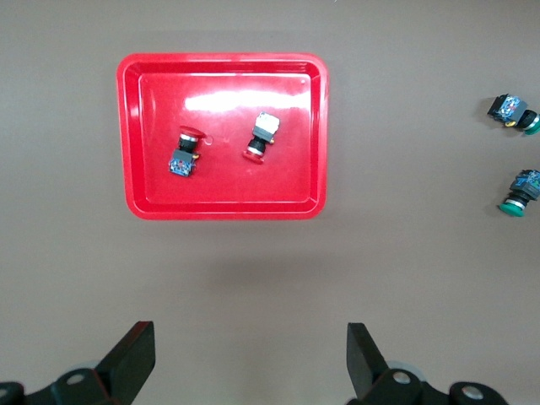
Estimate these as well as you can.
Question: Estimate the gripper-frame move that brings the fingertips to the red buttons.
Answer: Shift 131mm left, 113mm up and 371mm forward.

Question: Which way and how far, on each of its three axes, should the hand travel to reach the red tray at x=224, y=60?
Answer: Roughly 64mm left, 256mm up and 360mm forward.

